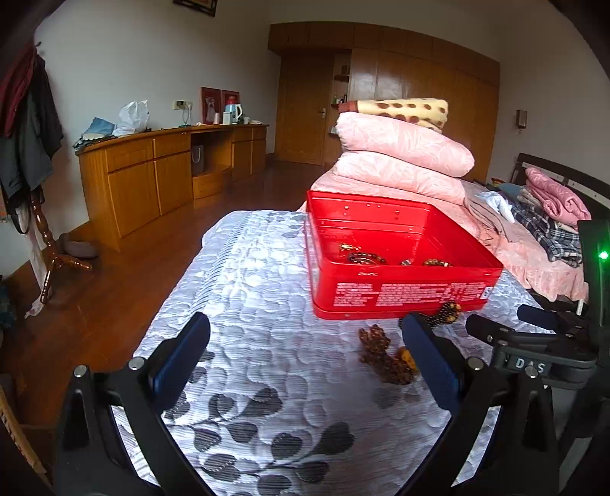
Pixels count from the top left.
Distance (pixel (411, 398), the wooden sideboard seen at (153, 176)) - 1.688 m
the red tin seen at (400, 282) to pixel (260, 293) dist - 0.151 m
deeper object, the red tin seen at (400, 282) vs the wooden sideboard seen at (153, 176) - the wooden sideboard
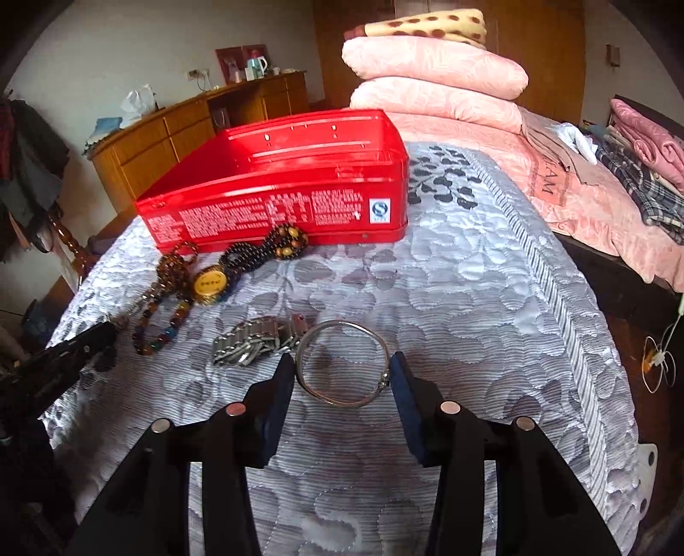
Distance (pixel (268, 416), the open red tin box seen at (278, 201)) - 0.150 m
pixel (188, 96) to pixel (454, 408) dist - 2.541 m
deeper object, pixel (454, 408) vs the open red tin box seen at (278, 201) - the open red tin box seen at (278, 201)
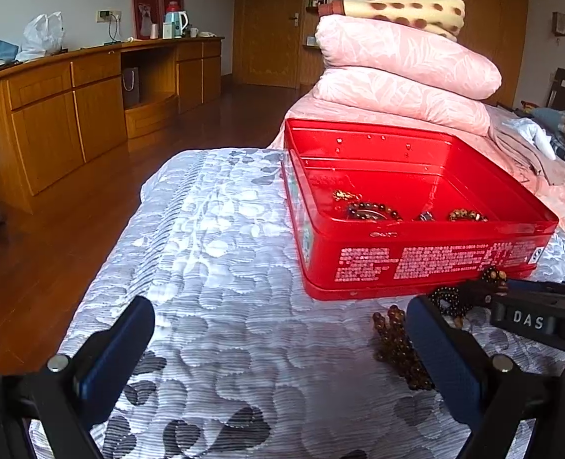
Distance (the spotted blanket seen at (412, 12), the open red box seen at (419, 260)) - 0.997 m
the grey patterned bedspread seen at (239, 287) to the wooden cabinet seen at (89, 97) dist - 1.602 m
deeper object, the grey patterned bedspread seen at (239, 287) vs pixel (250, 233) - pixel (250, 233)
